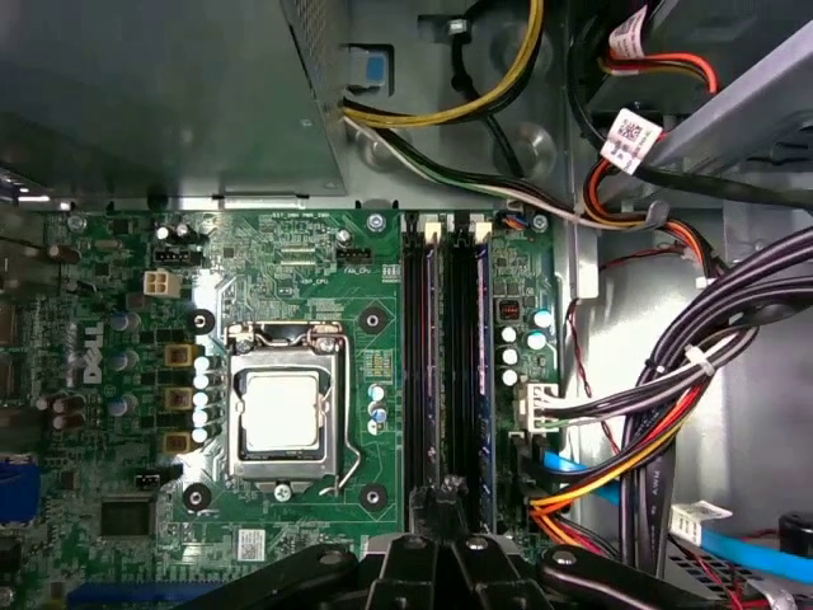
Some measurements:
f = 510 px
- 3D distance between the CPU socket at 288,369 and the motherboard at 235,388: 2.3 cm.
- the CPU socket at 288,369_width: 4.8 cm.
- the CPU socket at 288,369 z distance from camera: 21.3 cm.
